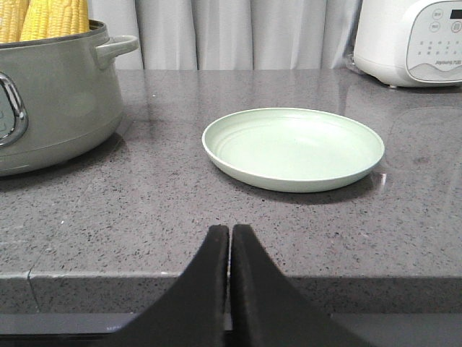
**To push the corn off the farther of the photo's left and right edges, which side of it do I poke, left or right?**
left

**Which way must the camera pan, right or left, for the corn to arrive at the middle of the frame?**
left

